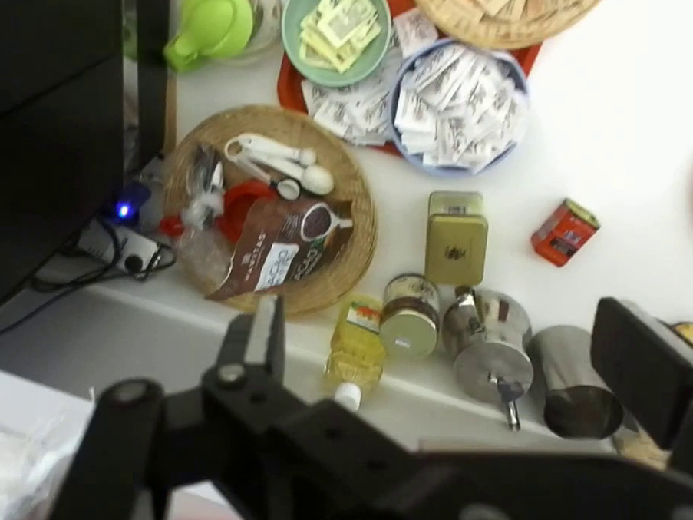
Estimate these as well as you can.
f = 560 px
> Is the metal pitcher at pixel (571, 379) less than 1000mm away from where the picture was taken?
yes
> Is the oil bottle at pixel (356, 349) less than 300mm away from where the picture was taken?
no
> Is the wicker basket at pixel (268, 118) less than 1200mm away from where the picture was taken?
yes
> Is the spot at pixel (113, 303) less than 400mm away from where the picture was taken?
no
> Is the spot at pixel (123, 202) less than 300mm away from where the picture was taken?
no
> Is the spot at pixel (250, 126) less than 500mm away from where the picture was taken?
no
